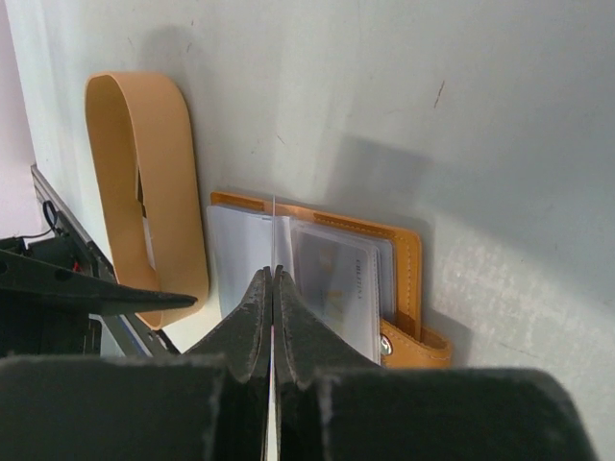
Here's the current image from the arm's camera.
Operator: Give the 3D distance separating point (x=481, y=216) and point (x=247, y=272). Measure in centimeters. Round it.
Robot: Roughly 14 cm.
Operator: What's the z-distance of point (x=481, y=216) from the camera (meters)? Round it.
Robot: The depth is 0.14 m.
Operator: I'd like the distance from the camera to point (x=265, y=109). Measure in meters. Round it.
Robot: The depth is 0.22 m.
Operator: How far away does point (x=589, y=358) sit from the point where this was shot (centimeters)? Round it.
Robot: Somewhere near 13 cm.
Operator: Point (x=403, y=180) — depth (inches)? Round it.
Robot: Depth: 6 in.
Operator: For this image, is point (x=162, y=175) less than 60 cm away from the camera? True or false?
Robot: True.
